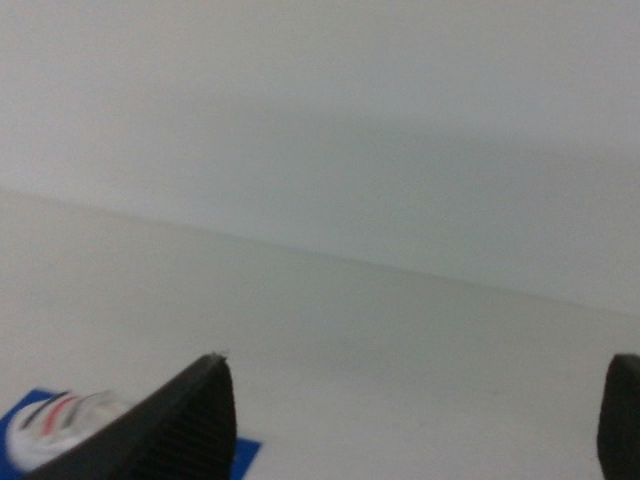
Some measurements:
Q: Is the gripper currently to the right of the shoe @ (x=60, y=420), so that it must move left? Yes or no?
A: Yes.
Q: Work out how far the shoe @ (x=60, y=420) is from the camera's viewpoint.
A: 42.7 cm.
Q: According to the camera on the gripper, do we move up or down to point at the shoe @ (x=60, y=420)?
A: Down.
